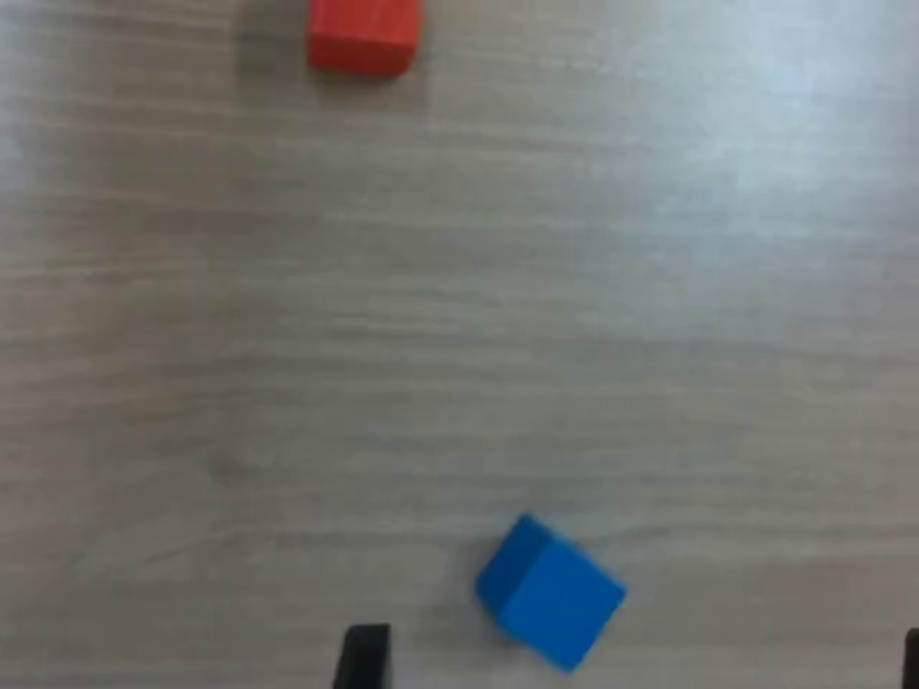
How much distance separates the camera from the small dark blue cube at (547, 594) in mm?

218

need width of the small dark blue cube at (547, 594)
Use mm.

34

